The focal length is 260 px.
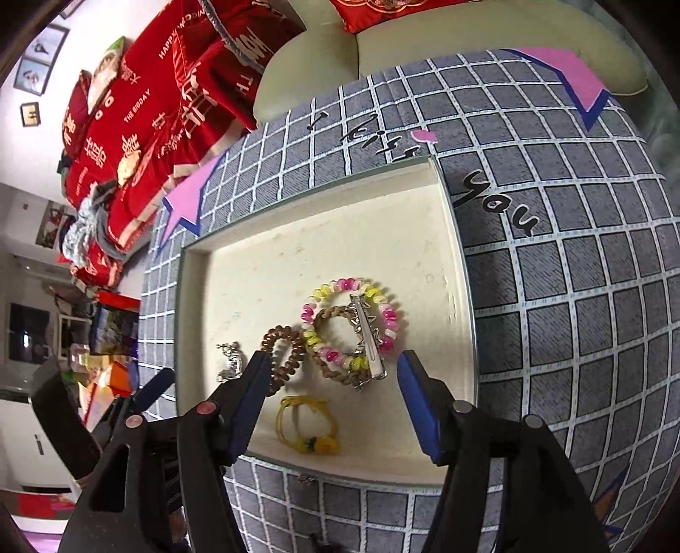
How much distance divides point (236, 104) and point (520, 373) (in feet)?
2.757

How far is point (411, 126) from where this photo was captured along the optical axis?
0.201 meters

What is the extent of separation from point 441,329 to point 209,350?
24.5 cm

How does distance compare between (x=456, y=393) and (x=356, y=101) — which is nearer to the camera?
(x=456, y=393)

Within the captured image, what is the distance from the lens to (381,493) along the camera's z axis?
158 mm

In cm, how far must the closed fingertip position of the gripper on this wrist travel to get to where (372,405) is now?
7.1

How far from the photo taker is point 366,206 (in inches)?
8.16

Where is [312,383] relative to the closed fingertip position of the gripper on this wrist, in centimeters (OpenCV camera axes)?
(-1.8, 3.7, 7.2)

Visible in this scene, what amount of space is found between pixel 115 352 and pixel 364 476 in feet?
2.597

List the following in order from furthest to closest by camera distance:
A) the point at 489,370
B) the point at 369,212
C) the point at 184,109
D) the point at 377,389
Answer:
1. the point at 184,109
2. the point at 369,212
3. the point at 377,389
4. the point at 489,370

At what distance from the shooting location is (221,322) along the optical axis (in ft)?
0.877

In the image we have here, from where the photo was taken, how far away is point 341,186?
191 millimetres

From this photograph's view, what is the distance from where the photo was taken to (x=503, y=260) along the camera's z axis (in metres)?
0.151

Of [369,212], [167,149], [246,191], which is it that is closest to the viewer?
[369,212]

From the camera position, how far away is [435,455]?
6.3cm

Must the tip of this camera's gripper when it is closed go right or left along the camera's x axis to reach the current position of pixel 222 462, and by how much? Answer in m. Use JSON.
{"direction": "left", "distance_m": 0.035}

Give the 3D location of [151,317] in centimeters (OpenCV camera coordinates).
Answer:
(-31.8, 4.6, 37.5)

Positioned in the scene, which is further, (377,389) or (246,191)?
(246,191)

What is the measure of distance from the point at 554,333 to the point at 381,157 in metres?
0.200

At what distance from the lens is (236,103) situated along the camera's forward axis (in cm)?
57.4

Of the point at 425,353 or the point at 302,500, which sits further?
the point at 302,500

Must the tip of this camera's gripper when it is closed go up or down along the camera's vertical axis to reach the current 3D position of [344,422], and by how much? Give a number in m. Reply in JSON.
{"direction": "down", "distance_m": 0.064}

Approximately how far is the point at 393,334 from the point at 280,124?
0.995 ft

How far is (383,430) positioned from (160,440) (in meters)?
0.151

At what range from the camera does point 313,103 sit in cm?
27.4

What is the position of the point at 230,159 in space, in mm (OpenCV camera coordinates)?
(-155, -197, 337)

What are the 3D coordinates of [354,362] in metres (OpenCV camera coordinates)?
(0.014, 0.048, 0.172)
